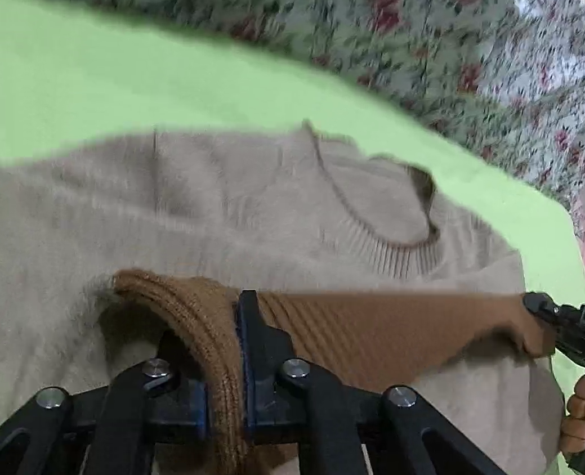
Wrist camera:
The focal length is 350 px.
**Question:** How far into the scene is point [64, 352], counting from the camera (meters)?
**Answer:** 0.110 m.

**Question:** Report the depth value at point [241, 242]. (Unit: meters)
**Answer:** 0.176 m.

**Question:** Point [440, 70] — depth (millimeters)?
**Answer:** 339 mm.

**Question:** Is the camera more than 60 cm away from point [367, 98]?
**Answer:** No.

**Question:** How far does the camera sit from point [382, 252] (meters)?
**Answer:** 0.245 m.

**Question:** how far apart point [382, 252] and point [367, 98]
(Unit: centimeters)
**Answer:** 18.2 cm.

